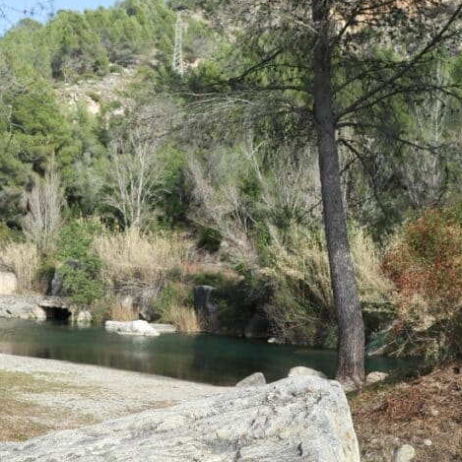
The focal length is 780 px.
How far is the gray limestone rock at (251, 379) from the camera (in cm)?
794.9
